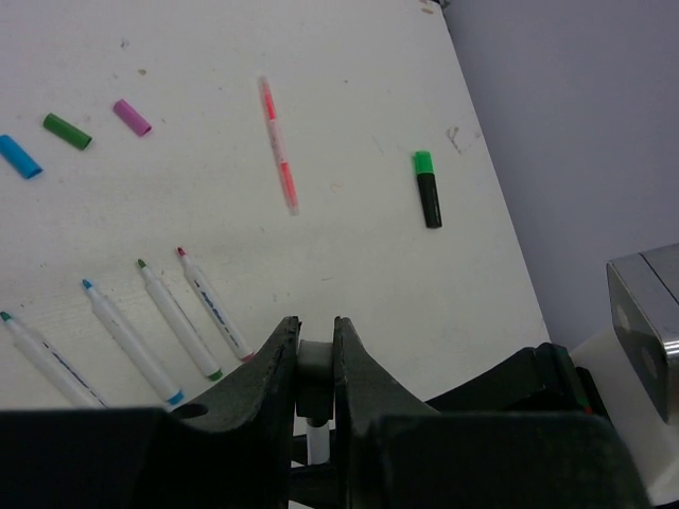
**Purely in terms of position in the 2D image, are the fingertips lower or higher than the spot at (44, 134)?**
Lower.

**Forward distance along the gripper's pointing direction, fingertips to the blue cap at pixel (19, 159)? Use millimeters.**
162 millimeters.

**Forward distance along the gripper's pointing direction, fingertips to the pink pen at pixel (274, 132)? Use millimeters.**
303 millimeters.

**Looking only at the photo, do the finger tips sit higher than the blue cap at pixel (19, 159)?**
No.

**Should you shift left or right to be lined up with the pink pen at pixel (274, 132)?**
Left.

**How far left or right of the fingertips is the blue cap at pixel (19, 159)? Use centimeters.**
Left by 21.8 centimeters.

